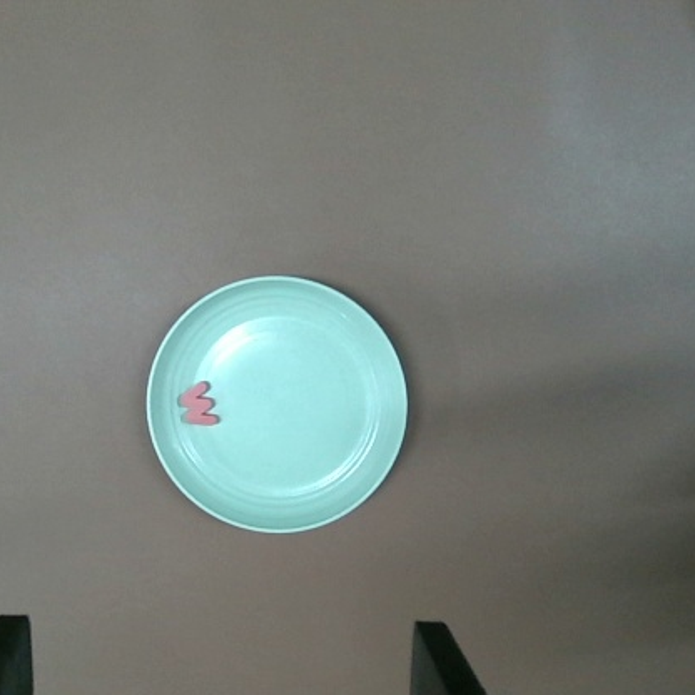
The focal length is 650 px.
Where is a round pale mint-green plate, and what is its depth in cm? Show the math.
Pixel: (279, 393)
Edges: (147, 404), (406, 404)
Span in pixels = 406 - 147 = 259 px
Physical span ≈ 20.1 cm
Distance from the camera = focal length · physical span / span in pixels = 650 · 20.1 / 259 = 50.4 cm
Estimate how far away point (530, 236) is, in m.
0.486
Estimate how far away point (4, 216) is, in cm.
51.5
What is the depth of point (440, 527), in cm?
53.0
